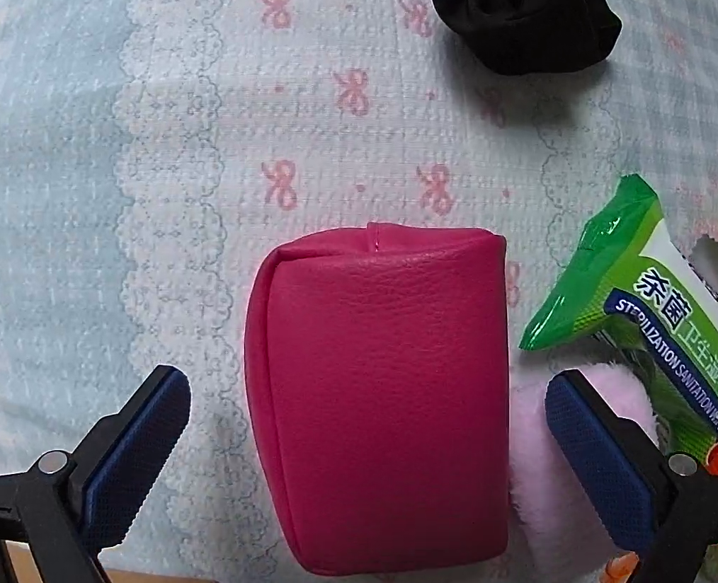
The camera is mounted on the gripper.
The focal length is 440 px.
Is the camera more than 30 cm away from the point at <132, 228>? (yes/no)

no

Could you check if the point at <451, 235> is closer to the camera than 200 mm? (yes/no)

yes

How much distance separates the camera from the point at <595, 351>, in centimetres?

14.6 cm

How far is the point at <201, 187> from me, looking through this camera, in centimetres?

12.8 cm

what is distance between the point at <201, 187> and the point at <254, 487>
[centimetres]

10.3 cm

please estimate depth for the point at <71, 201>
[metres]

0.124 m

